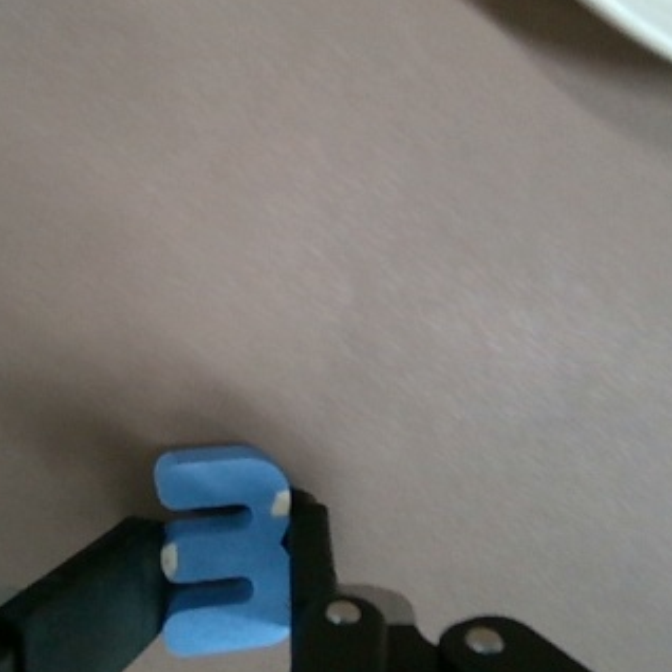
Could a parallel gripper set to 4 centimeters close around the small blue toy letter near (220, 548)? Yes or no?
Yes.
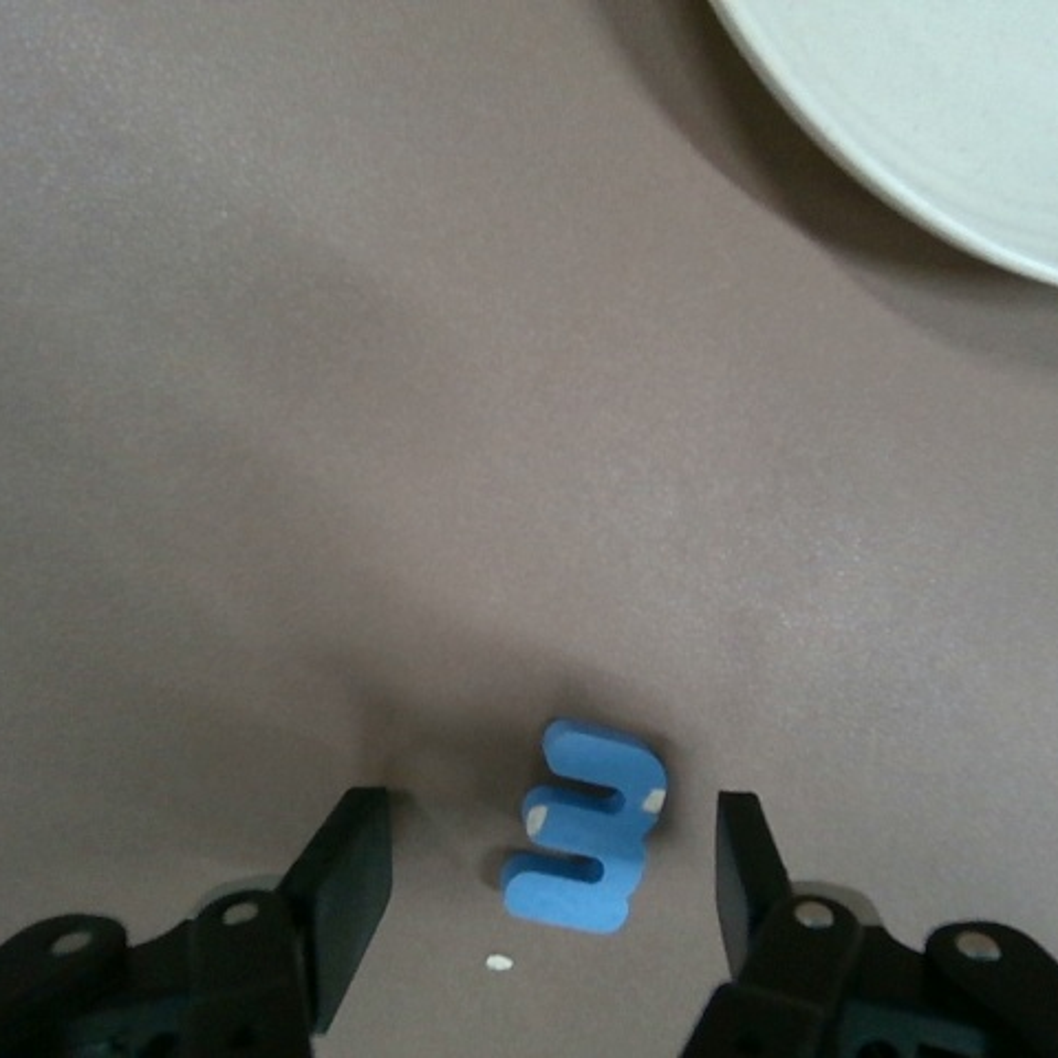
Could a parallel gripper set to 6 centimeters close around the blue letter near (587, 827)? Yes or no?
Yes.
